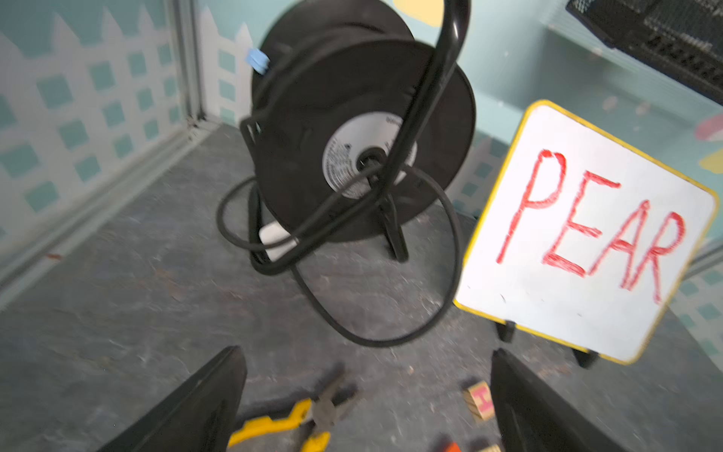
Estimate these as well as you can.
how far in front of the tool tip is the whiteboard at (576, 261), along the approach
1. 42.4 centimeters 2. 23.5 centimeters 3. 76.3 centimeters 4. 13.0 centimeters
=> 2. 23.5 centimeters
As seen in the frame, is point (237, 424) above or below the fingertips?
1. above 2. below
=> 2. below
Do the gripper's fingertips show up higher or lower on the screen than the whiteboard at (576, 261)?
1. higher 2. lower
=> 2. lower
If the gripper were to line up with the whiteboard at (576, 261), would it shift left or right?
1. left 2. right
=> 2. right
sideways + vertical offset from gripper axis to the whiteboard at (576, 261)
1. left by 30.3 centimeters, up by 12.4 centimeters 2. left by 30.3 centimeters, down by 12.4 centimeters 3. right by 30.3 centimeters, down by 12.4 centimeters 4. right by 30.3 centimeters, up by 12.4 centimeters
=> 3. right by 30.3 centimeters, down by 12.4 centimeters
